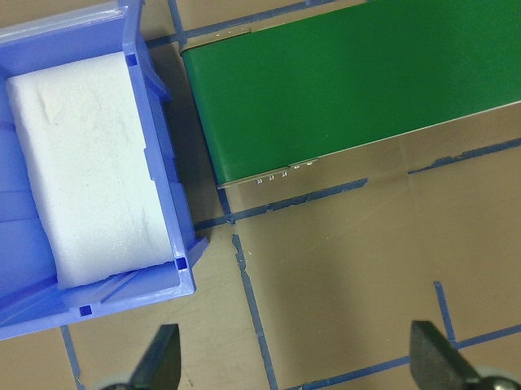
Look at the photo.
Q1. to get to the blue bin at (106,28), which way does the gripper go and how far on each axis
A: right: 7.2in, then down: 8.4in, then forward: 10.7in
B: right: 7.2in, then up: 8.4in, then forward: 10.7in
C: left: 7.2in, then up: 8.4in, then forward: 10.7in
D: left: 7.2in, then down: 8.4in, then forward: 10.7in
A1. C: left: 7.2in, then up: 8.4in, then forward: 10.7in

